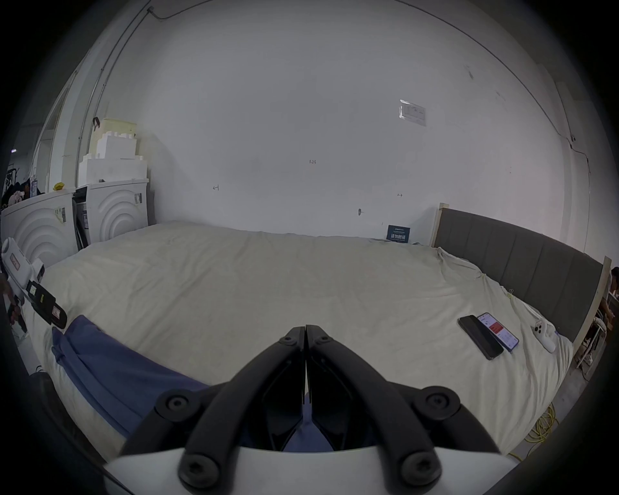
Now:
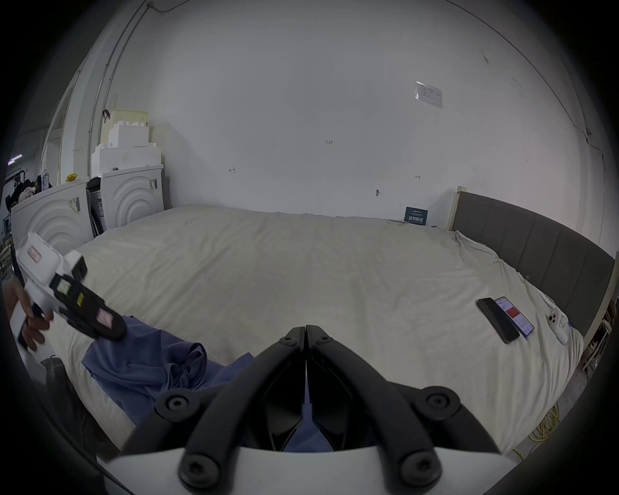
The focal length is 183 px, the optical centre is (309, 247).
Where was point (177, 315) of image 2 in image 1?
[158, 339]
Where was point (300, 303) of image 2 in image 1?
[278, 330]
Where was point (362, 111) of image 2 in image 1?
[346, 131]
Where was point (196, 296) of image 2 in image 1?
[177, 320]
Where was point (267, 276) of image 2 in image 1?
[246, 301]
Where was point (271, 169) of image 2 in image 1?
[254, 188]
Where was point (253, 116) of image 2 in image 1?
[238, 134]
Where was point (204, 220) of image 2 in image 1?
[186, 239]
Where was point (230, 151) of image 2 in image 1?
[215, 168]
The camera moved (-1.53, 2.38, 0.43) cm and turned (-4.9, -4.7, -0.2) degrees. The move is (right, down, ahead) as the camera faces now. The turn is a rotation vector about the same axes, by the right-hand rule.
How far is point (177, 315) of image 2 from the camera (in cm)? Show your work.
Same point in image 1: (158, 339)
Lens distortion: too large to triangulate
Depth by eye ~ 27.5 cm
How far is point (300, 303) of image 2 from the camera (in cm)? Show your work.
Same point in image 1: (278, 330)
Lens distortion: small
With the camera's turn undone = (278, 330) rotated by (4.9, 4.7, 0.2) degrees = (294, 311)
Shift in y = 311 - 303 = 8 px, too small to triangulate
Depth by eye ~ 35.5 cm
